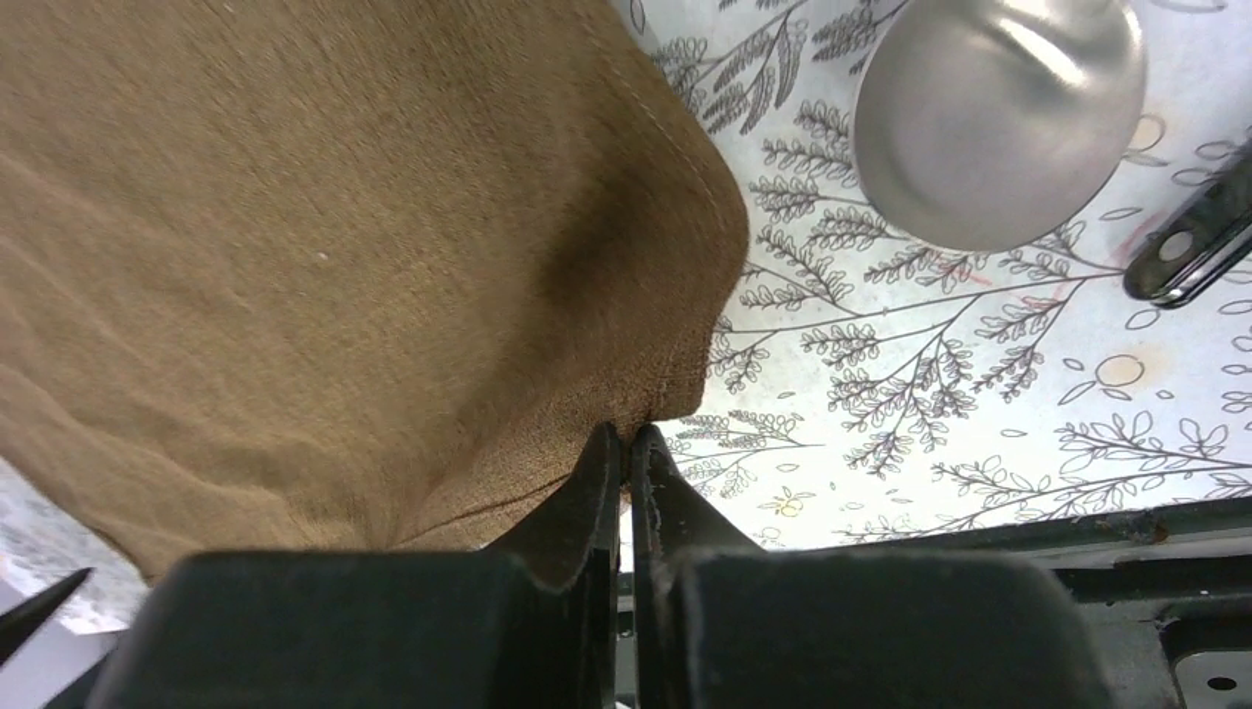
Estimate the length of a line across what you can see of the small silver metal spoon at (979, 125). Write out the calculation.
Real size ≈ 4.9 cm
Opposite edges: (854, 125), (1136, 125)
Apparent size = 1136 - 854 = 282 px
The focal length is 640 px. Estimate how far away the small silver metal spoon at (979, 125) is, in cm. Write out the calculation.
Distance = focal length * real size / apparent size = 640 * 4.9 / 282 = 11.1 cm
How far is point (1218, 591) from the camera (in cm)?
17.0
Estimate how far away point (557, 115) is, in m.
0.148
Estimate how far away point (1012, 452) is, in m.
0.167
